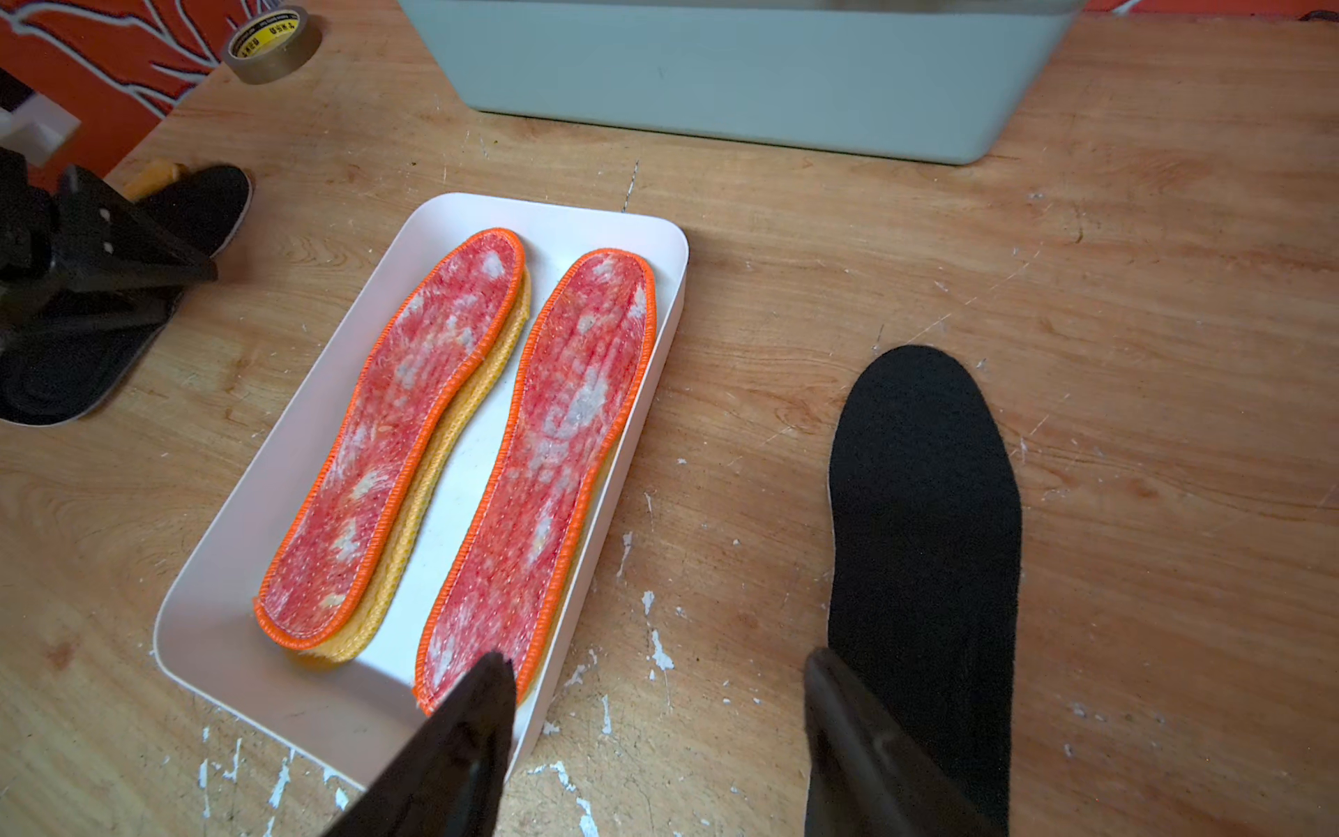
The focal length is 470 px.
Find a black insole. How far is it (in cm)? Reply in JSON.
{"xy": [927, 513], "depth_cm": 21.6}
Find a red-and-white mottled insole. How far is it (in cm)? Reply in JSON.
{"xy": [429, 350], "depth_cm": 27.8}
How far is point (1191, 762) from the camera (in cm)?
16.9
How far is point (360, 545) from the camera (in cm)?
23.5
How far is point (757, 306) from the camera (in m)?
0.282
